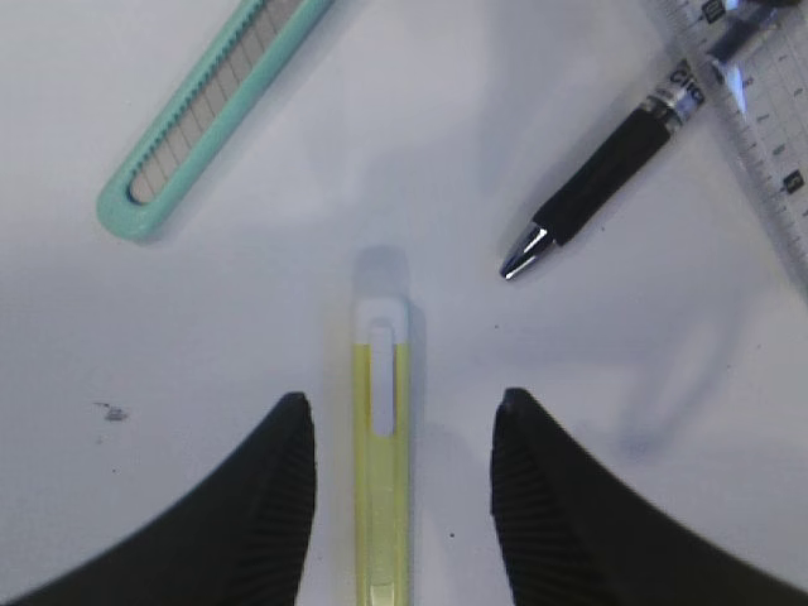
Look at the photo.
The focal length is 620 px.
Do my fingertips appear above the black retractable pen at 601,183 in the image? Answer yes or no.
No
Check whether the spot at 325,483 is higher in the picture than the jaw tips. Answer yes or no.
No
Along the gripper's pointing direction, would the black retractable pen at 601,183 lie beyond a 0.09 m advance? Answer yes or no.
No
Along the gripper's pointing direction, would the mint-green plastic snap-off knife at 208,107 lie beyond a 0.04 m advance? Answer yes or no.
Yes
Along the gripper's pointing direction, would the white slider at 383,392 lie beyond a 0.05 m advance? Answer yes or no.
No
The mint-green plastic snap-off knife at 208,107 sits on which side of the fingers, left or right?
Left
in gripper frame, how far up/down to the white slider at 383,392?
Down: 0.020 m
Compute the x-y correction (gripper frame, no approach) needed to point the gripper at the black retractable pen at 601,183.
Right: 0.052 m; up: 0.030 m
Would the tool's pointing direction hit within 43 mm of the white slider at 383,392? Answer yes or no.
Yes
